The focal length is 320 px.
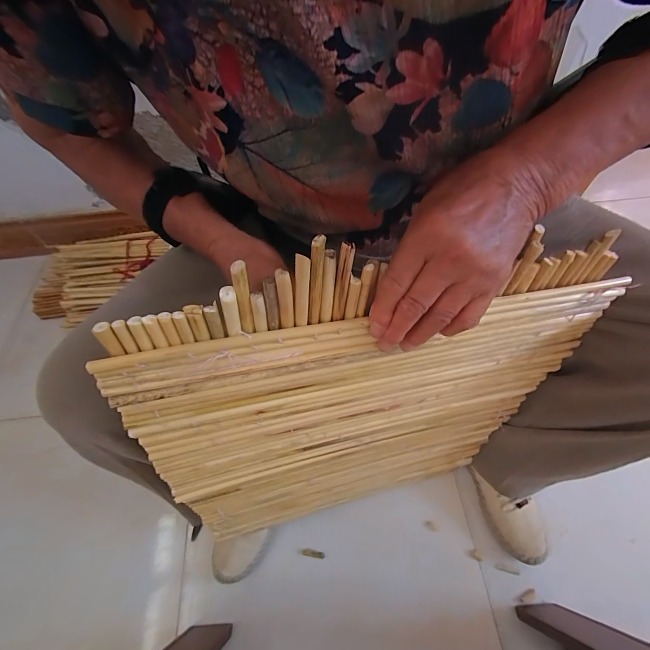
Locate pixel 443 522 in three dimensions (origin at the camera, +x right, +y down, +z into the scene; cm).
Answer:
(20.9, 35.1, 56.3)

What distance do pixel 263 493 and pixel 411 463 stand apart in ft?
0.728

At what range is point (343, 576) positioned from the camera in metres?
0.540

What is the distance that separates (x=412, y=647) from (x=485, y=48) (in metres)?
0.711

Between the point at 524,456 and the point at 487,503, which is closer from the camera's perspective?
the point at 524,456

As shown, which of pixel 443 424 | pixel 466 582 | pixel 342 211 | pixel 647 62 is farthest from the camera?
pixel 466 582

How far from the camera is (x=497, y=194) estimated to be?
0.617ft

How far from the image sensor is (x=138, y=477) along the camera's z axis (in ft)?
1.118

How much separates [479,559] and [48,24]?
767 millimetres

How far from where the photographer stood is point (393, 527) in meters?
0.573

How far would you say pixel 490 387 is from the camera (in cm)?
36.4

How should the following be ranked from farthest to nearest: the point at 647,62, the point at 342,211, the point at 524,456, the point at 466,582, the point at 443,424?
1. the point at 466,582
2. the point at 524,456
3. the point at 443,424
4. the point at 342,211
5. the point at 647,62

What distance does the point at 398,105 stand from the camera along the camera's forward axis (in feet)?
0.626

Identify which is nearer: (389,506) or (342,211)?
(342,211)

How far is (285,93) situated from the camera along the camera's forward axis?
191 mm

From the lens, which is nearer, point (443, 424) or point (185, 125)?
point (185, 125)

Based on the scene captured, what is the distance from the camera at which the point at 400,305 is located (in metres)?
0.210

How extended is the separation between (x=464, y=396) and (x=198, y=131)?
0.362m

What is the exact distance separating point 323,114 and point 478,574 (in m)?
0.675

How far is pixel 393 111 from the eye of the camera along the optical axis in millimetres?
194

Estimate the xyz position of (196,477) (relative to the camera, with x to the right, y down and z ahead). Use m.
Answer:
(-0.131, 0.156, 0.323)

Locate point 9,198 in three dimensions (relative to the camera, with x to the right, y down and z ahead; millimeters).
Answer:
(-738, -296, 742)

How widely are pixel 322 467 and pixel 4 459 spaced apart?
0.677 m
